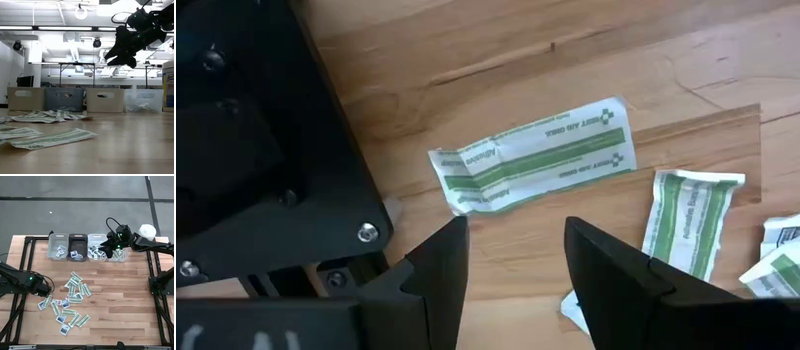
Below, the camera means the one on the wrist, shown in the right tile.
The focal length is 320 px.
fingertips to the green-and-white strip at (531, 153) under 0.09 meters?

Yep

